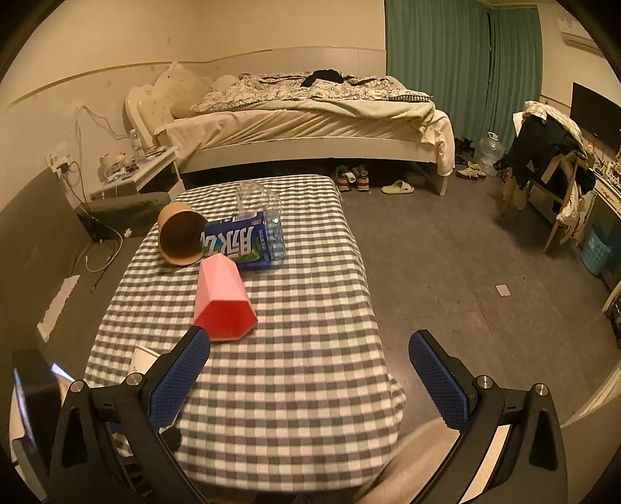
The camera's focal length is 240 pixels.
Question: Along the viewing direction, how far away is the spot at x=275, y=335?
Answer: 254 mm

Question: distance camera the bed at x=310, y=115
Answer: 1177 mm

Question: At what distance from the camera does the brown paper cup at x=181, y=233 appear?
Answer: 357 mm

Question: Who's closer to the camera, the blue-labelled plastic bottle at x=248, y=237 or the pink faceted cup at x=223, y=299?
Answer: The pink faceted cup

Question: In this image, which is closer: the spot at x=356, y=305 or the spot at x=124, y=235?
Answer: The spot at x=356, y=305

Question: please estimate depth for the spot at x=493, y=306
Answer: 811 mm

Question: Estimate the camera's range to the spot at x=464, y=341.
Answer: 718 mm

